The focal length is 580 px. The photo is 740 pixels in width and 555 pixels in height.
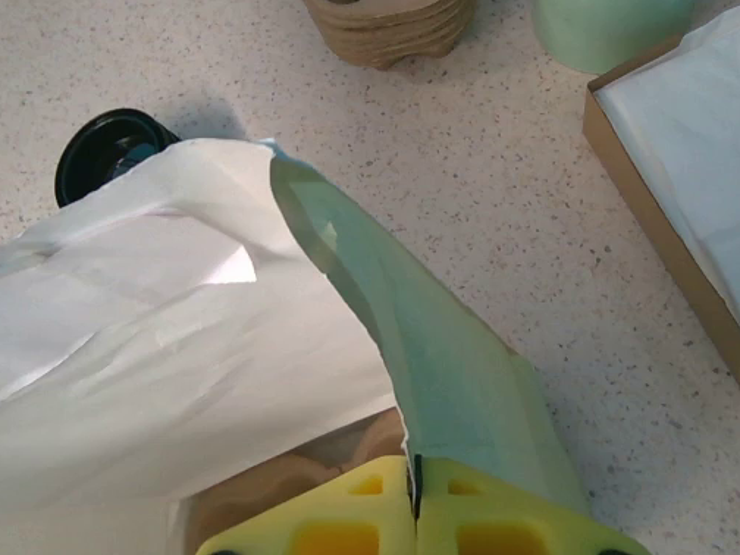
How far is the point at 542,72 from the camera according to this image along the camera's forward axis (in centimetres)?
38.6

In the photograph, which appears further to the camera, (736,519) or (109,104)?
(109,104)

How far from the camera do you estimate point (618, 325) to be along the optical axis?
1.093ft

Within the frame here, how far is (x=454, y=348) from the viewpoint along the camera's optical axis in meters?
0.12

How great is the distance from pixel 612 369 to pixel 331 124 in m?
0.26

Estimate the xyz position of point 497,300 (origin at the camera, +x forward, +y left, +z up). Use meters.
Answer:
(0.359, -0.080, -0.014)

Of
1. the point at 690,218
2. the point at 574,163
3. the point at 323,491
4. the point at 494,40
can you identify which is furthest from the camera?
the point at 494,40

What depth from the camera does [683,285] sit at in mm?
316

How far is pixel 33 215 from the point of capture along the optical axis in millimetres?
488

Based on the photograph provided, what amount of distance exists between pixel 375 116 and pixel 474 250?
0.13 metres

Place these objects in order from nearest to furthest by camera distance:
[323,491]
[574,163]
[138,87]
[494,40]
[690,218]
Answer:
1. [323,491]
2. [690,218]
3. [574,163]
4. [494,40]
5. [138,87]

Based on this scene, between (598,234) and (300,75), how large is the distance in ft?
0.83

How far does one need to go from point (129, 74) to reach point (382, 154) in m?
0.24

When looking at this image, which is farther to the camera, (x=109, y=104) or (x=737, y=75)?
(x=109, y=104)

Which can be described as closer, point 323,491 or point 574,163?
point 323,491

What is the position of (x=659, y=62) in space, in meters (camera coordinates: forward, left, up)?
(0.316, -0.166, 0.124)

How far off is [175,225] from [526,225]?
278 millimetres

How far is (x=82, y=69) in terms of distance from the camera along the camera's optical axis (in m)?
0.51

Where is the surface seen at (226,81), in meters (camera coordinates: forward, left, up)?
(0.464, 0.113, 0.156)

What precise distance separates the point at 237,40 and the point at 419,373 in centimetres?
43.5

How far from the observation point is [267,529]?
0.224 ft

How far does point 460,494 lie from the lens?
0.08 metres

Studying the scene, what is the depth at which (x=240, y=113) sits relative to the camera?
0.45 m
